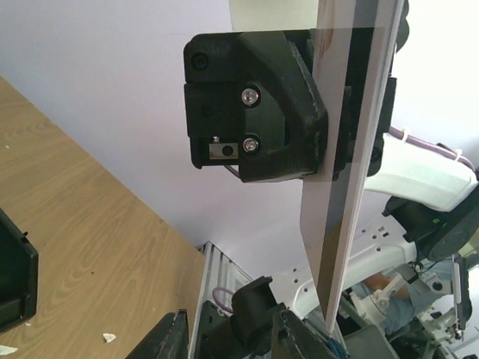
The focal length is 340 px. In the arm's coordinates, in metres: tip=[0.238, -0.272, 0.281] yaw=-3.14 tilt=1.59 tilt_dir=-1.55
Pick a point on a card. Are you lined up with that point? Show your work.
Card: pixel (349, 172)
Spot straight below the gripper: (229, 331)
Error right in the picture ≈ -0.015 m, after correcting for the viewing angle (in raw pixels, the point is right of the landing spot)
Error up in the picture ≈ -0.003 m
Picture right, in the arm's axes = (cos(yaw), sin(yaw)) = (cos(-3.14), sin(-3.14)) = (-1.000, -0.002)
Picture up, in the arm's axes = (-sin(yaw), cos(yaw)) = (0.002, -1.000)
Move = error right × picture right + error up × picture up = -0.015 × (-1.000, -0.002) + (-0.003) × (0.002, -1.000) = (0.015, 0.003) m
New position = tip + move = (0.238, -0.272) + (0.015, 0.003) = (0.253, -0.269) m
Length of the move = √(0.015² + 0.003²) = 0.015 m
Lined up (within 0.02 m)? 0.015 < 0.02, so yes
